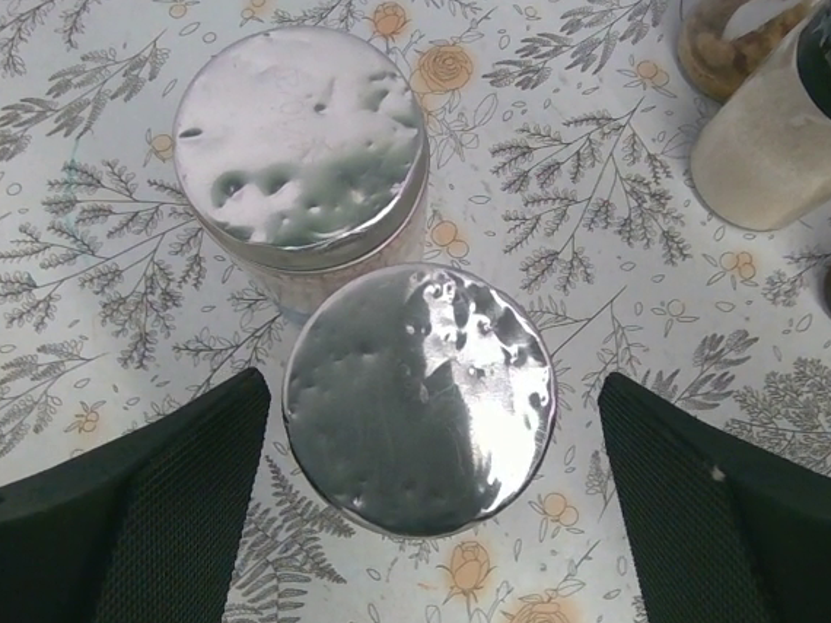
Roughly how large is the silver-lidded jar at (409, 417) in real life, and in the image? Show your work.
True span ≈ 5.4 cm
Endpoints: (350, 516), (489, 285)
Apparent span = √((489 − 350)² + (516 − 285)²) = 270 px
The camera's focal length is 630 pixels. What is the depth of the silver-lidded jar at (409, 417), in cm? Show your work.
Depth = focal length × true span / apparent span = 630 × 5.4 / 270 = 12.6 cm
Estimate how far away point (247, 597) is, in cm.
25.3
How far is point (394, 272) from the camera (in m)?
0.133
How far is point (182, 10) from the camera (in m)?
0.314
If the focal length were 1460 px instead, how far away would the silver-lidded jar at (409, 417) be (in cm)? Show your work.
Depth = focal length × true span / apparent span = 1460 × 5.4 / 270 = 29.2 cm
